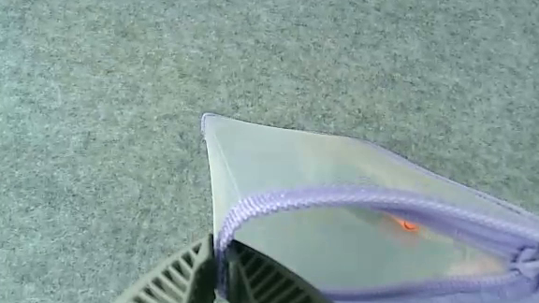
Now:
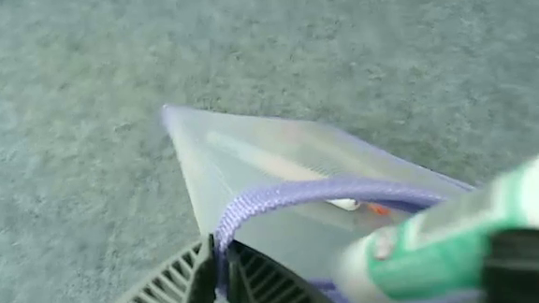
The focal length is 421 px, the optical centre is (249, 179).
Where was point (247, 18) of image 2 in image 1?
[294, 20]
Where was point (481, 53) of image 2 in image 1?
[526, 76]
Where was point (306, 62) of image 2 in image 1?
[349, 68]
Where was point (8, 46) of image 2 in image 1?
[60, 27]
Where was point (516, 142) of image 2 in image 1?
out of view
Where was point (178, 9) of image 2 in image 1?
[227, 6]
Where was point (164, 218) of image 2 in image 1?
[197, 209]
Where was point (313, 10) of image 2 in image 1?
[361, 18]
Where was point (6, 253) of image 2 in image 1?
[41, 228]
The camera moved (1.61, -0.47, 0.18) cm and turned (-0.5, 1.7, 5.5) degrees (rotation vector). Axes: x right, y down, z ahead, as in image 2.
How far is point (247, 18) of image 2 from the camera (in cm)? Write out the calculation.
Same point in image 1: (294, 20)
Lens distortion: small
Without the rotation = (294, 20) rotated by (0.5, -1.7, -5.5) degrees = (266, 13)
Shift in x = 266 - 247 = 19 px
Pixels from centre = 266 - 249 = 17 px
Depth = (focal length * move right - pixels from centre * move ahead) / shift = (421 * 1.61 - 17 * 0.18) / 19 = (677.81 - 3.06) / 19 = 674.75 / 19 = 35.5 cm
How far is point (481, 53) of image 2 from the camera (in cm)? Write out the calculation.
Same point in image 1: (526, 76)
Lens distortion: small
Without the rotation = (526, 76) rotated by (0.5, -1.7, -5.5) degrees = (498, 49)
Shift in x = 498 - 481 = 17 px
Pixels from centre = 498 - 249 = 249 px
Depth = (focal length * move right - pixels from centre * move ahead) / shift = (421 * 1.61 - 249 * 0.18) / 17 = (677.81 - 44.82) / 17 = 632.99 / 17 = 37.2 cm
